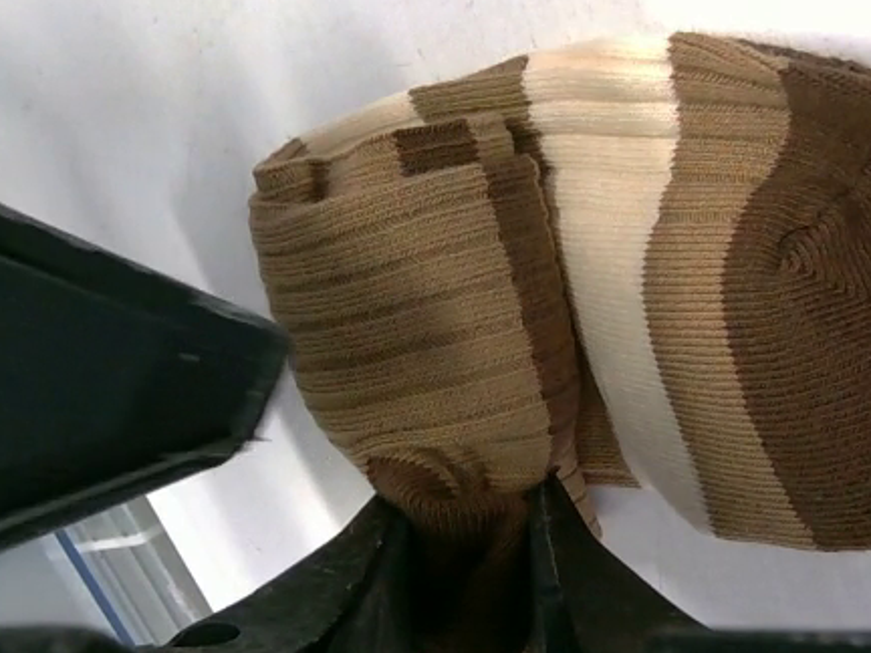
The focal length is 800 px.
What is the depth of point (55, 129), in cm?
21.3
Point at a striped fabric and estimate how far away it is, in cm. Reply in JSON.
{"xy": [738, 277], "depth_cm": 10.7}
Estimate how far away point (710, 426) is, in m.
0.117
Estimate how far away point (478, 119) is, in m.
0.117
